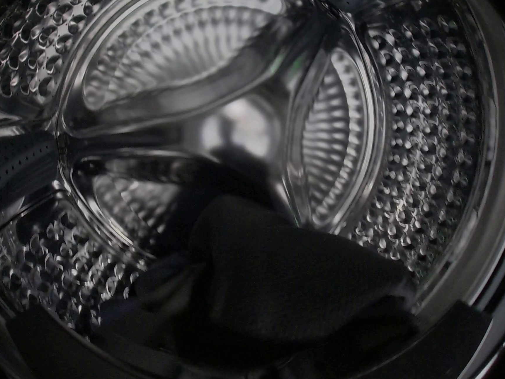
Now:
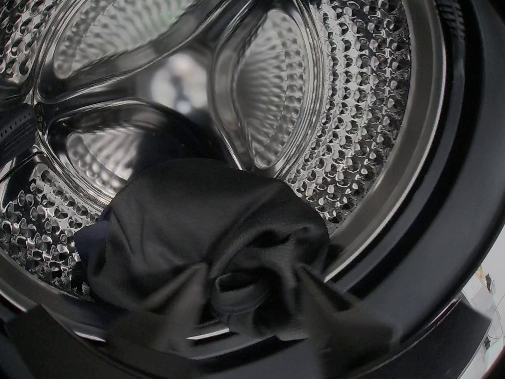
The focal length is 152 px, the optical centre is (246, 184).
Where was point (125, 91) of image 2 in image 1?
[169, 137]
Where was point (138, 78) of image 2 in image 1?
[187, 124]
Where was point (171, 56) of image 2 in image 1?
[229, 100]
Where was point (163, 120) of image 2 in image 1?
[212, 176]
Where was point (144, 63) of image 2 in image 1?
[194, 107]
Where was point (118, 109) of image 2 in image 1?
[159, 158]
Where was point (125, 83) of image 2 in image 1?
[169, 128]
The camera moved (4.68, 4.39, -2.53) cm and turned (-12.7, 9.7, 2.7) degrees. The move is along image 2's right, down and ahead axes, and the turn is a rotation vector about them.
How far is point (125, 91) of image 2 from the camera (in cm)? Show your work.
Match in image 1: (169, 137)
Lens distortion: too large to triangulate
Estimated depth ≈ 14.1 cm
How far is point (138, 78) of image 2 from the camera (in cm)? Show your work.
Match in image 1: (187, 124)
Lens distortion: too large to triangulate
Estimated depth ≈ 13.8 cm
